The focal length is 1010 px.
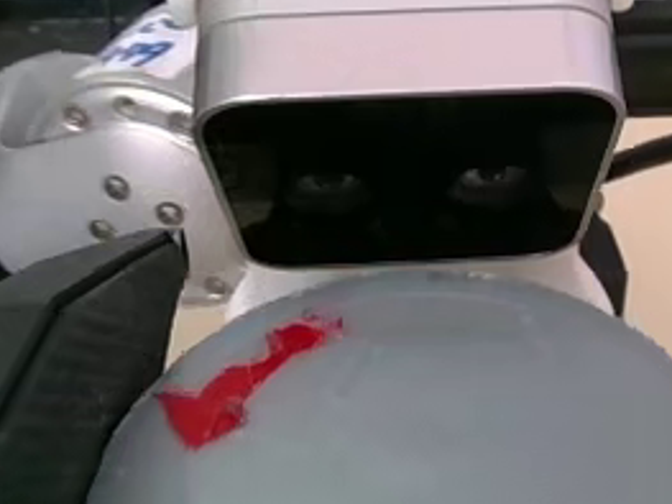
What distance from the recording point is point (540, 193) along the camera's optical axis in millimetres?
106

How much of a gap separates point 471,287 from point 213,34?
36 millimetres

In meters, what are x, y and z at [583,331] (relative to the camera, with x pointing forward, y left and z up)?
(0.084, -0.021, -0.007)

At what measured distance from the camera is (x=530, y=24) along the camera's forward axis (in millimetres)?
95

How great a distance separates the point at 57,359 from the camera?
0.073m

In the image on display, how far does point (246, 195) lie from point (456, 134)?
2.3 cm

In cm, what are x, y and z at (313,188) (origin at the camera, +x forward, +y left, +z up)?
(10.5, 0.2, 0.7)

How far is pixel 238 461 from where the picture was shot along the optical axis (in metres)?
0.077

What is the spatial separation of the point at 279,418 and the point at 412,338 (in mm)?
13

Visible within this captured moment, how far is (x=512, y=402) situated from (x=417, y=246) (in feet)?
0.126

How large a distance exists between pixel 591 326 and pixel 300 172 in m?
0.034

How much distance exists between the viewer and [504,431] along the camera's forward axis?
0.075m

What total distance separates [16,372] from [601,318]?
0.047 meters

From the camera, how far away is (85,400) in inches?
3.02

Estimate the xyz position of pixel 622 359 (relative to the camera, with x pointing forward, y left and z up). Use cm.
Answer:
(8.1, -2.3, -0.9)

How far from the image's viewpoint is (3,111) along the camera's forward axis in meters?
0.218

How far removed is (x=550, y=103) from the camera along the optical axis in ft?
0.307

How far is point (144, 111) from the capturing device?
21.1 centimetres
